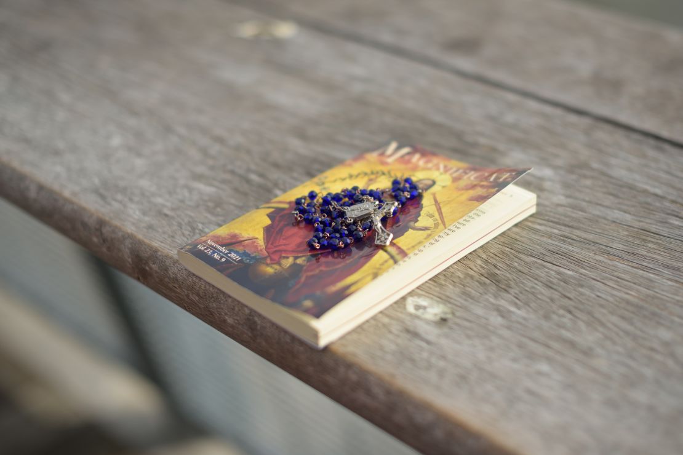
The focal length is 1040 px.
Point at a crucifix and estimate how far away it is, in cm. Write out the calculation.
Position in the image: (373, 217)
Opposite edges: (342, 206), (392, 234)
Apparent span = √((392 - 342)² + (234 - 206)²) = 57 px
Actual span ≈ 3.2 cm
Depth = focal length · actual span / apparent span = 1040 · 3.2 / 57 = 58.4 cm
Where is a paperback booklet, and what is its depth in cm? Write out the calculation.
Position in the image: (364, 265)
Opposite edges: (208, 281), (533, 193)
Apparent span = √((533 - 208)² + (281 - 193)²) = 337 px
Actual span ≈ 18.8 cm
Depth = focal length · actual span / apparent span = 1040 · 18.8 / 337 = 58.0 cm
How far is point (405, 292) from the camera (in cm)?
57.0
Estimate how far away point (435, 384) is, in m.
0.518
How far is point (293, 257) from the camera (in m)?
0.569
